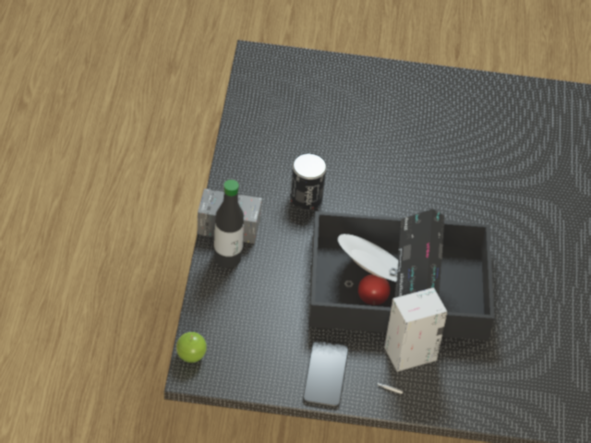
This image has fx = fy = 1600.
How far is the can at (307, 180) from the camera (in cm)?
360.7
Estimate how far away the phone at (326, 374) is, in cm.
324.4
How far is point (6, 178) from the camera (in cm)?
479.6
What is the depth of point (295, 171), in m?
3.506
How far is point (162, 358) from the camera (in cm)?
438.9
